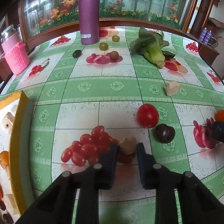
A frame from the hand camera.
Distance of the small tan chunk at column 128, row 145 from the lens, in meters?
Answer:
Around 0.117 m.
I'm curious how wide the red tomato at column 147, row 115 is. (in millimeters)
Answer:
Something like 30 mm.
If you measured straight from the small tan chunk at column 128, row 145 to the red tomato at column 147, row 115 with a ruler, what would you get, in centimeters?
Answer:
Straight line: 4.3 cm.
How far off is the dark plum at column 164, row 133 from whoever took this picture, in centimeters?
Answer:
I'd say 12.4 cm.
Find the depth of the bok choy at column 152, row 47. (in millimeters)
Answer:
Somewhere near 203 mm.
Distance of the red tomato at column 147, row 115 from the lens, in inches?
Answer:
Looks like 5.1 in.
